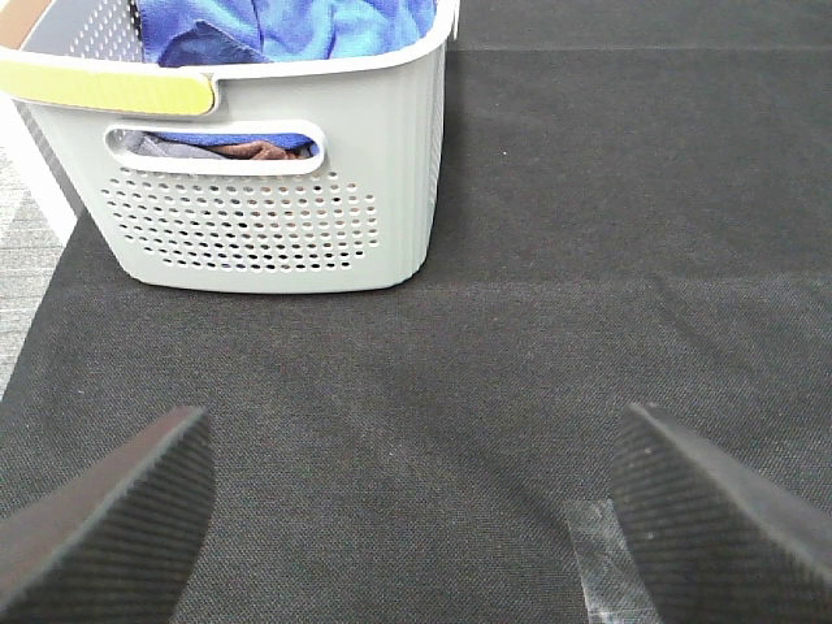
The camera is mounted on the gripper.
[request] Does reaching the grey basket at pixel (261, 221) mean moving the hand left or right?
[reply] left
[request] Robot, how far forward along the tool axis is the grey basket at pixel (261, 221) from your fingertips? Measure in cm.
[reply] 29.3 cm
